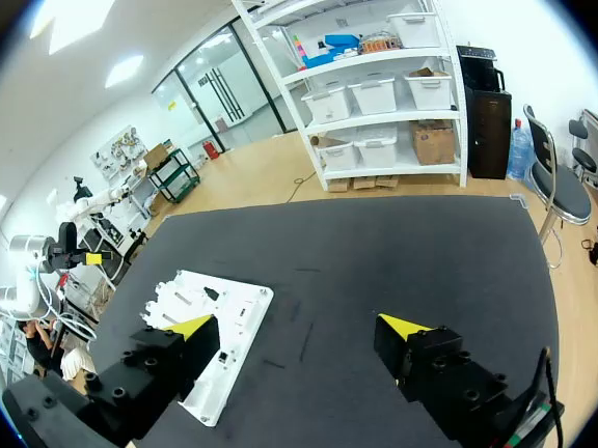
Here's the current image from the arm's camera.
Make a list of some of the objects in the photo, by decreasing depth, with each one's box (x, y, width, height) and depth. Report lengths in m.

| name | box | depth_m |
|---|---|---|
| red fire extinguisher | [202, 141, 17, 19] | 3.195 |
| cardboard box | [143, 144, 25, 27] | 2.570 |
| cardboard box | [328, 178, 22, 15] | 1.600 |
| cardboard box | [353, 176, 23, 14] | 1.486 |
| cardboard box | [376, 175, 23, 13] | 1.420 |
| white plastic bin | [316, 129, 44, 42] | 1.408 |
| white plastic bin | [354, 124, 44, 44] | 1.251 |
| white plastic bin | [301, 81, 50, 42] | 1.149 |
| cardboard box | [410, 120, 45, 45] | 1.093 |
| white plastic bin | [348, 73, 49, 42] | 1.013 |
| white storage shelf | [306, 95, 154, 39] | 1.008 |
| white plastic bin | [405, 73, 47, 37] | 0.852 |
| white plastic panel | [142, 271, 131, 156] | 0.353 |

